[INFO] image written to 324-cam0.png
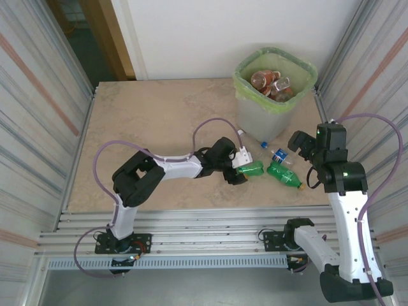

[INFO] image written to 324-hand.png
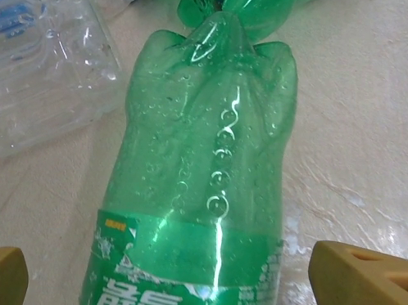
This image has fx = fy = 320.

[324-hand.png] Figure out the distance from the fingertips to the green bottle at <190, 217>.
roughly 0.016 m
